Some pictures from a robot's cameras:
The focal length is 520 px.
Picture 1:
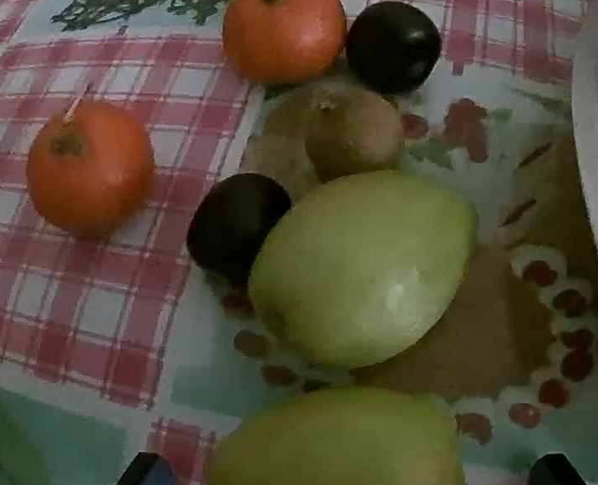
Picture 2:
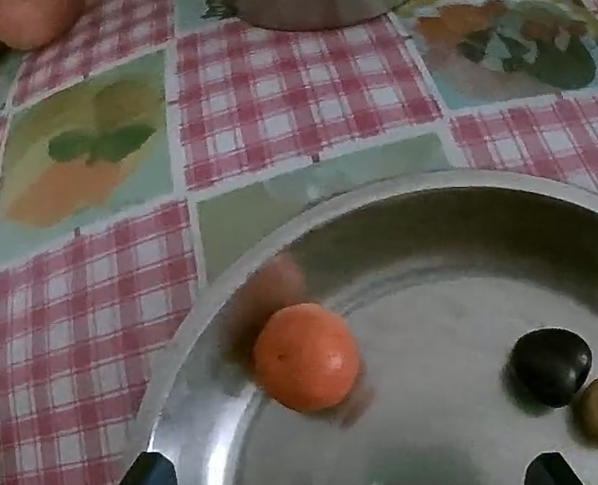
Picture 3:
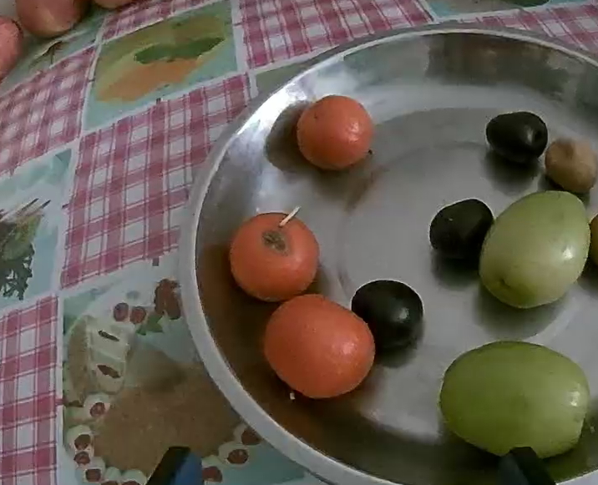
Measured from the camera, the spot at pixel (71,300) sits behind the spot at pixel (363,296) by 6.1 cm.
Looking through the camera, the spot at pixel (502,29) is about 23.6 cm away.
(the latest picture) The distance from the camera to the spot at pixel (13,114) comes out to 37.3 cm.
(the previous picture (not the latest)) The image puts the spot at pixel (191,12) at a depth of 30.1 cm.
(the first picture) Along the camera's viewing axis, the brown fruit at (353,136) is 12.0 cm out.
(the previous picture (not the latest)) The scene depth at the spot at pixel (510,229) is 17.5 cm.
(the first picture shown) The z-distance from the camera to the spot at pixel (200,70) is 16.2 cm.
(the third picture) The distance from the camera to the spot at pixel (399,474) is 14.1 cm.
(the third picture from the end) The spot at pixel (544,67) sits 15.0 cm from the camera.
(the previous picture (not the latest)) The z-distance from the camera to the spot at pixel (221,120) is 24.8 cm.
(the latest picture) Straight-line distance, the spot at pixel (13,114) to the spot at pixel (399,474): 39.9 cm.
